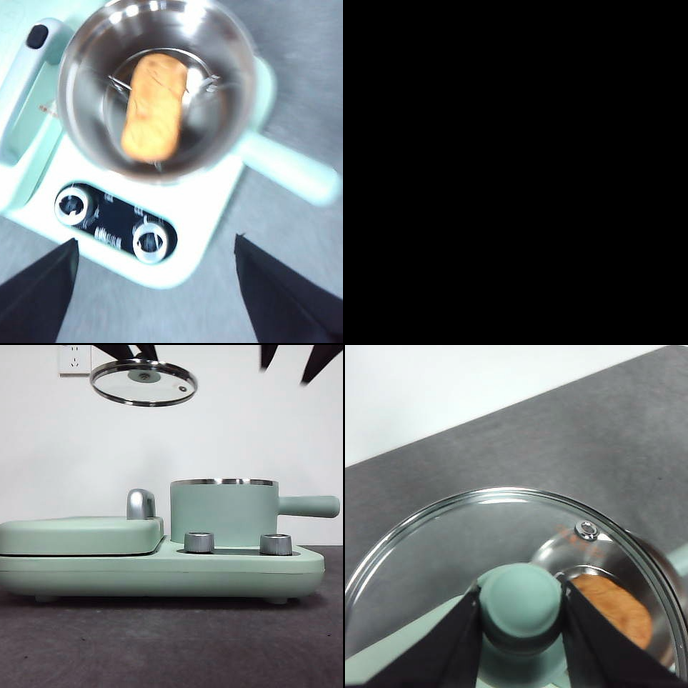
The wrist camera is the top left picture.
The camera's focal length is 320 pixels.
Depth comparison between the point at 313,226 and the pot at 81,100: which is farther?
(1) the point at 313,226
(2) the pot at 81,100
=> 1
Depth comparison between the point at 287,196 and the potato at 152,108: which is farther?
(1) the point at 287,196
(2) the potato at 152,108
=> 1
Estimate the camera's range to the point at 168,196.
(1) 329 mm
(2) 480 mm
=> 1
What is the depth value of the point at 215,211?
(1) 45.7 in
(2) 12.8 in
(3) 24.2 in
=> 2
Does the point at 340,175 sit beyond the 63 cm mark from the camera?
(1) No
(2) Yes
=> 1
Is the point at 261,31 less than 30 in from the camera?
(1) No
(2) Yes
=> 2
